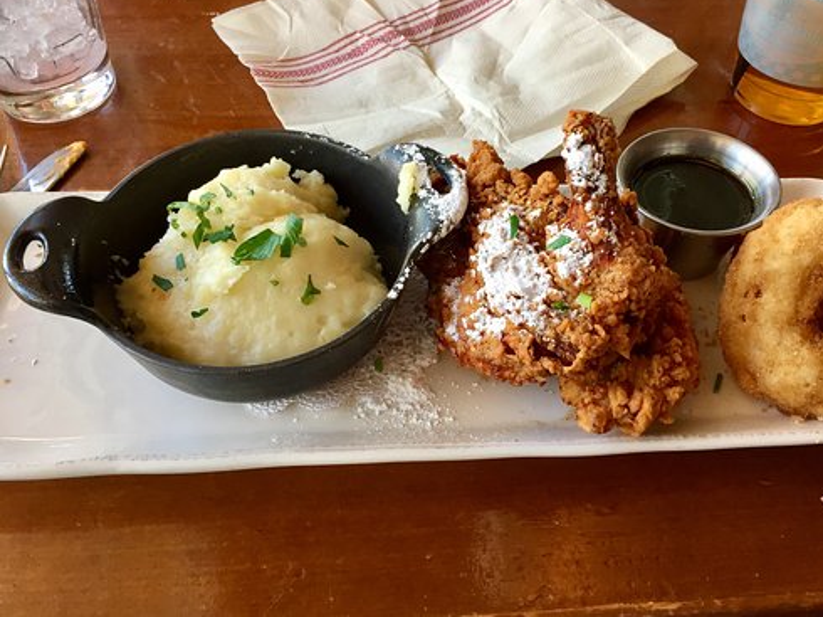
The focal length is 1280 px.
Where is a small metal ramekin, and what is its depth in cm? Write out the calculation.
Location: (719, 153)
Edges: (674, 128), (724, 254)
Apparent size = sqrt((724 - 674)^2 + (254 - 128)^2) = 136 px
Physical size: about 5.9 cm
Distance from the camera = focal length * physical size / apparent size = 1280 * 5.9 / 136 = 55.5 cm
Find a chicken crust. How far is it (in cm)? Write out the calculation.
Location: (566, 286)
Edges: (476, 142), (657, 421)
Apparent size = sqrt((657 - 476)^2 + (421 - 142)^2) = 333 px
Physical size: about 12.4 cm
Distance from the camera = focal length * physical size / apparent size = 1280 * 12.4 / 333 = 47.7 cm
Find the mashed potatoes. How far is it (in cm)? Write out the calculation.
Location: (251, 273)
Edges: (123, 310), (361, 239)
Apparent size = sqrt((361 - 123)^2 + (310 - 239)^2) = 248 px
Physical size: about 9.3 cm
Distance from the camera = focal length * physical size / apparent size = 1280 * 9.3 / 248 = 48.0 cm
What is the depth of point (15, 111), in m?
0.623
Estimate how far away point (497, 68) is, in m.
0.683
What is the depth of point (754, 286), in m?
0.501
